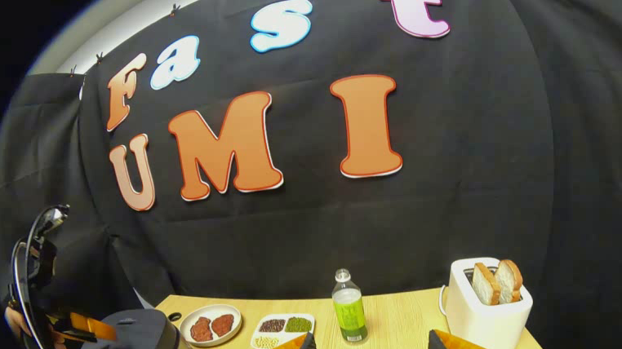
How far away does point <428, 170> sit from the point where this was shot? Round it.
approx. 63 cm
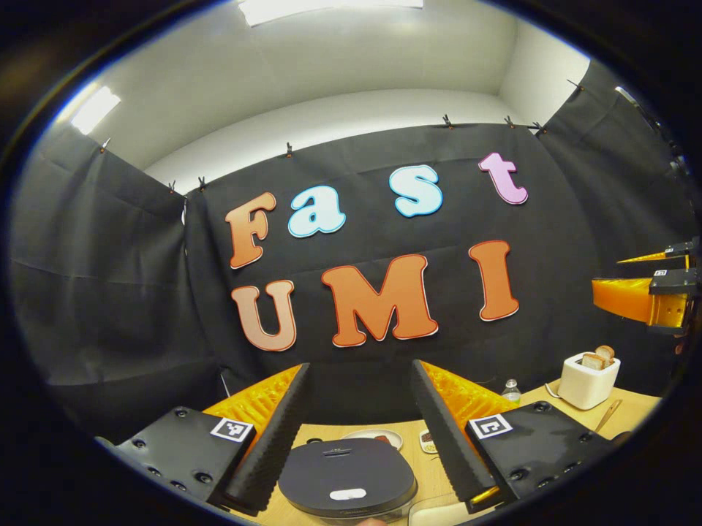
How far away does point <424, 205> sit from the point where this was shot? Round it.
approx. 78 cm
